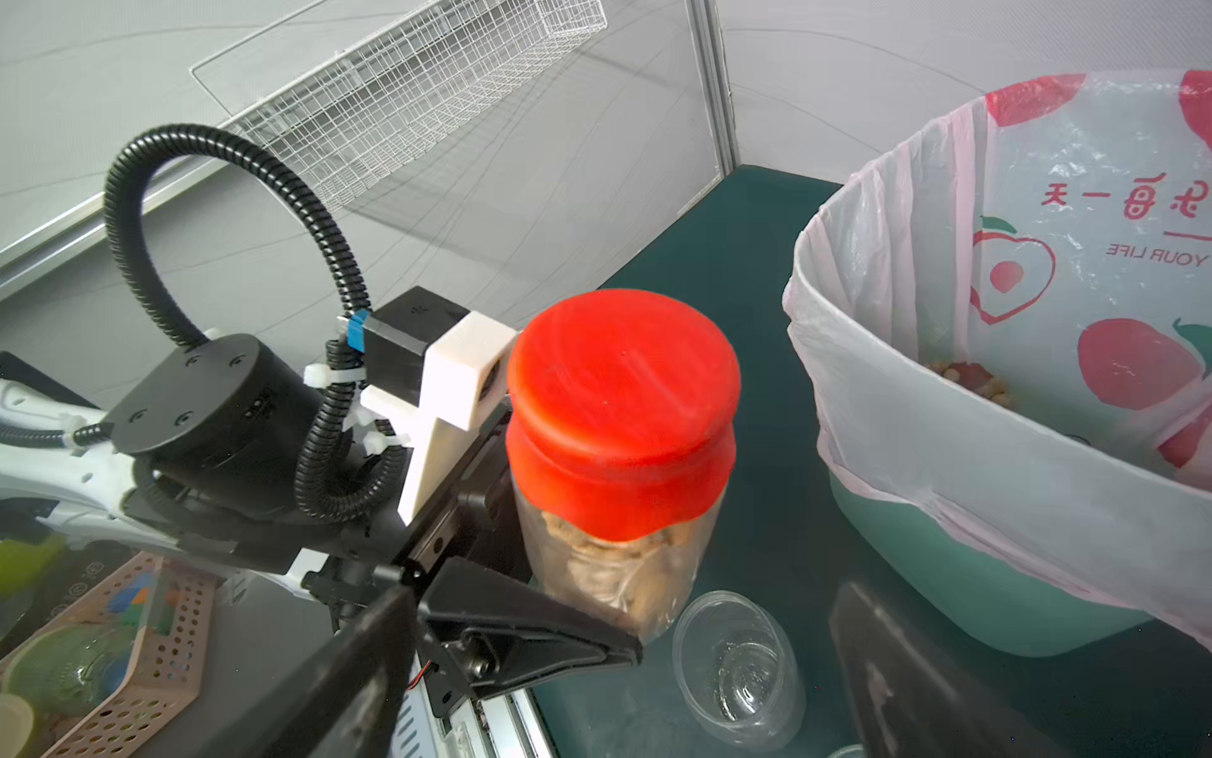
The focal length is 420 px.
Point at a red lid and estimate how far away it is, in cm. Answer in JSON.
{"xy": [625, 372], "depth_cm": 10.3}
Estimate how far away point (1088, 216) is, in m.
0.248
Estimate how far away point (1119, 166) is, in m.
0.230
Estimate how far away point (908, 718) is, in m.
0.074
